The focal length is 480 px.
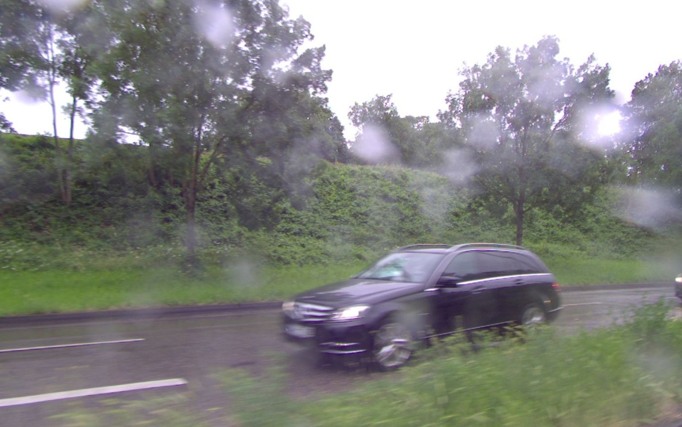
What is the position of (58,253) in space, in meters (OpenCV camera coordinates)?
(-9.45, 1.28, 15.44)

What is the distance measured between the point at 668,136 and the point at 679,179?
4994mm

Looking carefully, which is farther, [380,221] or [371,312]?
[380,221]

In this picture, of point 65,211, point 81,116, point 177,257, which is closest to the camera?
point 81,116

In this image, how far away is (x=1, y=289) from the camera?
11.2 m

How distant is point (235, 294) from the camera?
11.8 metres

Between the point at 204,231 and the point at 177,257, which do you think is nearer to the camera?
the point at 177,257

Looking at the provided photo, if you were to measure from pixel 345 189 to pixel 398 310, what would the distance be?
22995mm

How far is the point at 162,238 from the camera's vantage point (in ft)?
66.3

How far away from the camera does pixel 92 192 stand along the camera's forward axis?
68.0 ft

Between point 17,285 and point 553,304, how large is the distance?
11.8m

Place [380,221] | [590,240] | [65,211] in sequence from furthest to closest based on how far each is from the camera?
[590,240]
[380,221]
[65,211]

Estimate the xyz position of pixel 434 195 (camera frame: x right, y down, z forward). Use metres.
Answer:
(5.95, -1.08, 31.58)

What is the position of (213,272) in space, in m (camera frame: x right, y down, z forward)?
(-3.99, 1.77, 14.71)

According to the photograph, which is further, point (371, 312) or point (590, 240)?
point (590, 240)

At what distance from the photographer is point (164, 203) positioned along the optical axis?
862 inches

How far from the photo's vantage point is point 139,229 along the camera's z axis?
19910mm

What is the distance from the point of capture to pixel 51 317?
31.3 ft

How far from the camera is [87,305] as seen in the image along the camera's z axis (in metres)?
10.2

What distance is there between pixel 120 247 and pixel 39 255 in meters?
2.48

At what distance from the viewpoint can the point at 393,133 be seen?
58.2 metres

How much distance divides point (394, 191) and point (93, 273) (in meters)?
19.3

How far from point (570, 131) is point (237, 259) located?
15170 millimetres
